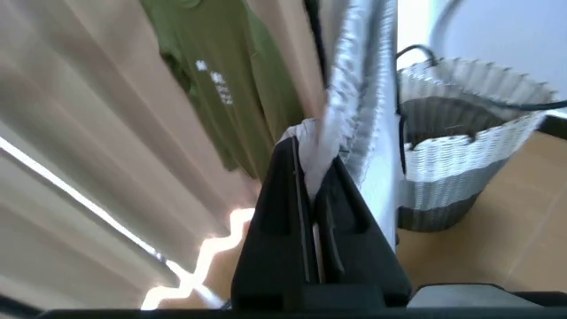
Estimate, in the real 3D scene, the distance from point (155, 56) to point (500, 36). Answer in cm. 117
What's the camera's distance to point (155, 56), in cm? 65
What depth does the camera see point (500, 36) at, in cm? 104
Depth estimate for point (120, 280), please. Answer in cm. 86
90cm — is point (64, 105) closer than that to the camera? Write 1 for yes and 0 for no. 1
Give me the range from the camera to point (445, 234). Answer in cm. 96
Range to point (454, 257), in cm? 91
Tell me how far into the scene point (542, 59) sits, measured from the camera. Answer in cm. 99
